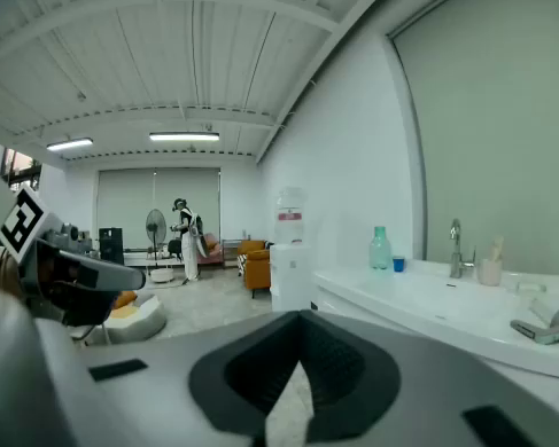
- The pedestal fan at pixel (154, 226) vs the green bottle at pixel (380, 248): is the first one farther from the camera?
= yes
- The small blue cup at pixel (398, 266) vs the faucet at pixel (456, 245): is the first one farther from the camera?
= yes
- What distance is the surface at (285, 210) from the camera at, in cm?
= 143.8
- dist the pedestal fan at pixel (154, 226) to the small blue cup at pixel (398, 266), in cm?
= 462.8
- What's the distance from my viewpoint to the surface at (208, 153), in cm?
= 433.0
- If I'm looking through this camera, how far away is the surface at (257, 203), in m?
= 4.546
